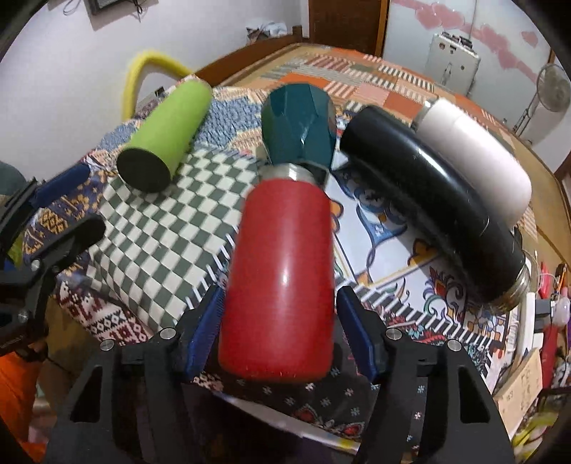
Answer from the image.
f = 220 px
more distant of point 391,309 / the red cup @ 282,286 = point 391,309
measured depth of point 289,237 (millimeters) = 112
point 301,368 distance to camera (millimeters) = 83
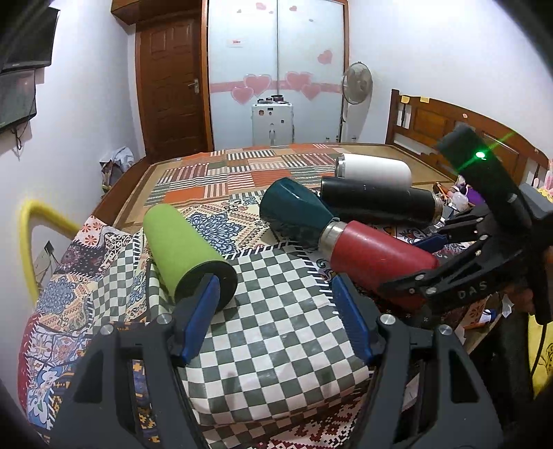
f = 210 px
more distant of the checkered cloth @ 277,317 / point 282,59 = point 282,59
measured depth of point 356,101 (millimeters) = 1636
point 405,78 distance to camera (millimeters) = 1188
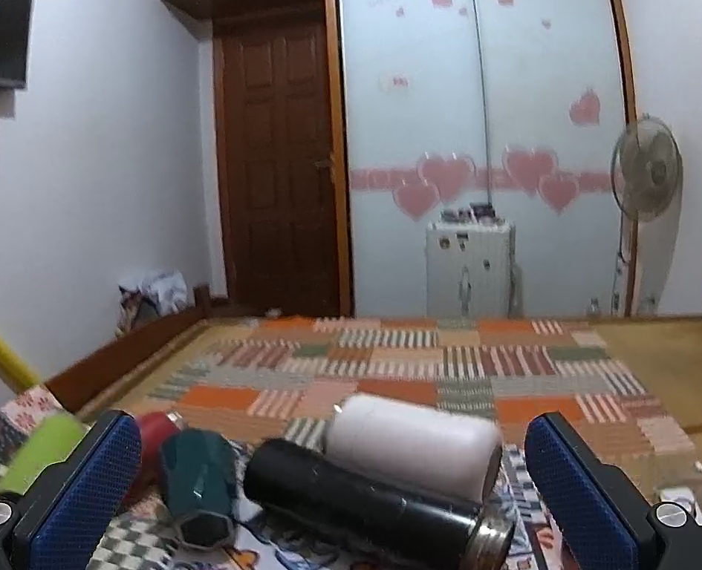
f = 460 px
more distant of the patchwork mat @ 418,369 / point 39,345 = point 39,345
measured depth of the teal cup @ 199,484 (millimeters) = 304
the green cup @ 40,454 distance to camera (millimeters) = 321
